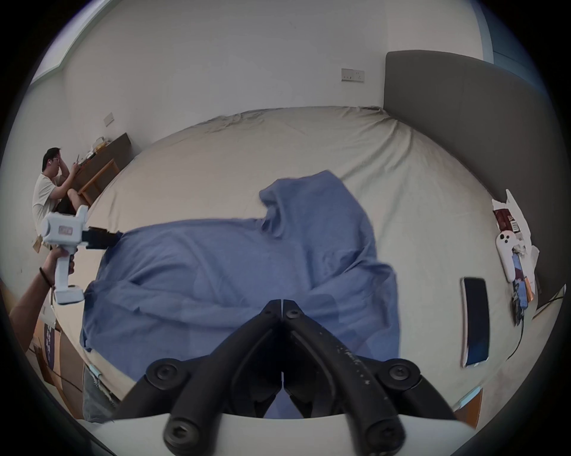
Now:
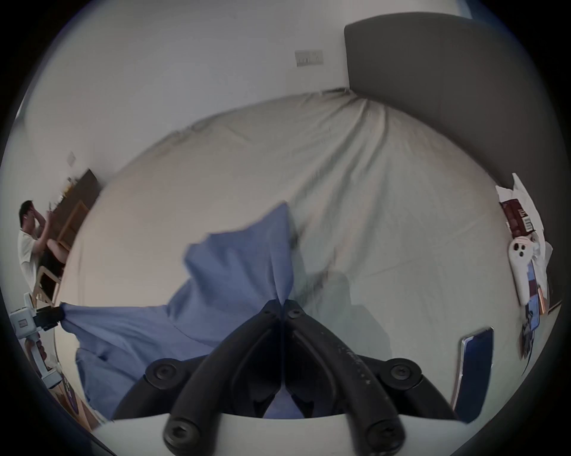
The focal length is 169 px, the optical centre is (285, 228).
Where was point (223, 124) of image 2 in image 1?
[274, 118]
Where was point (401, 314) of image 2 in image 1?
[417, 248]
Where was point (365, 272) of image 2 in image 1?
[394, 221]
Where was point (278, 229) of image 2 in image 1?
[338, 189]
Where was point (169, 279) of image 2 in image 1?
[245, 212]
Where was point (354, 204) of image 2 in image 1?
[386, 186]
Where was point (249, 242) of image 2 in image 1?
[319, 193]
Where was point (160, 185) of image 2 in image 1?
[220, 152]
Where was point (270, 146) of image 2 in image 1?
[322, 141]
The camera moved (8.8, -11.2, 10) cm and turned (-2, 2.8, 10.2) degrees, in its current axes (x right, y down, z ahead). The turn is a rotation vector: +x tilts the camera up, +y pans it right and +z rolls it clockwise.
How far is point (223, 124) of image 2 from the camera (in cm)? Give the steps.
Match in image 1: (274, 118)
Lens distortion: too large to triangulate
Depth: about 68.0 cm
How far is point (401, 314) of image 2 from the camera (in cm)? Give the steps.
Match in image 1: (417, 248)
Lens distortion: too large to triangulate
Depth: about 14.8 cm
